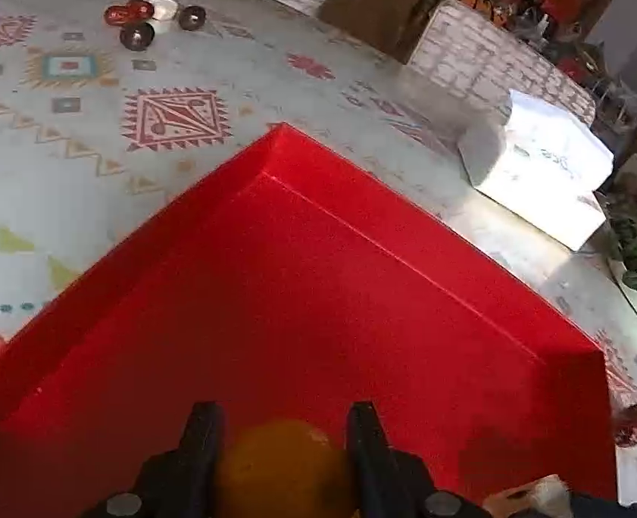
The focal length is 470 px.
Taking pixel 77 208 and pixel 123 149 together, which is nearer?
pixel 77 208

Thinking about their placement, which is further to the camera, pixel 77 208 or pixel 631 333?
pixel 631 333

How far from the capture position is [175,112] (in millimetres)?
271

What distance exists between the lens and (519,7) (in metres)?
2.45

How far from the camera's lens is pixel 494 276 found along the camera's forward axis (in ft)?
0.79

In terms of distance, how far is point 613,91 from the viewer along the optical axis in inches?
123.08

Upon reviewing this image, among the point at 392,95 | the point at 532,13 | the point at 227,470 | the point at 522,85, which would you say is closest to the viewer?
the point at 227,470

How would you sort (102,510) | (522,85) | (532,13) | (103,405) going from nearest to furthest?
(102,510) → (103,405) → (522,85) → (532,13)

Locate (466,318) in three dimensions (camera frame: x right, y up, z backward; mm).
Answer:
(82, -32, -249)

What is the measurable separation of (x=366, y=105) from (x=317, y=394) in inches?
12.58

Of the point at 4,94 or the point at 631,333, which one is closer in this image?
the point at 4,94

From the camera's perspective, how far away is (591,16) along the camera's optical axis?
11.680 ft

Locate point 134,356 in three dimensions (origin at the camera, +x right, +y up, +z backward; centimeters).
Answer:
(-6.3, -3.3, -14.8)

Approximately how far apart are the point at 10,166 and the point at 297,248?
0.15 metres

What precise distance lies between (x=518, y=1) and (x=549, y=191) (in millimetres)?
2811

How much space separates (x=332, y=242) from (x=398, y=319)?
52 millimetres

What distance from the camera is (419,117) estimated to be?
0.47 metres

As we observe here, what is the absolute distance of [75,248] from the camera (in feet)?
0.56

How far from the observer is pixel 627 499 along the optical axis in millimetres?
214

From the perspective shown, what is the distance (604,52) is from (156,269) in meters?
5.05

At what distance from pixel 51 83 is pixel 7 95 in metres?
0.03

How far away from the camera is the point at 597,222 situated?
39.2 cm

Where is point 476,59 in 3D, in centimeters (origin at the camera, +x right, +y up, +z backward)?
(30.2, 38.0, -79.2)
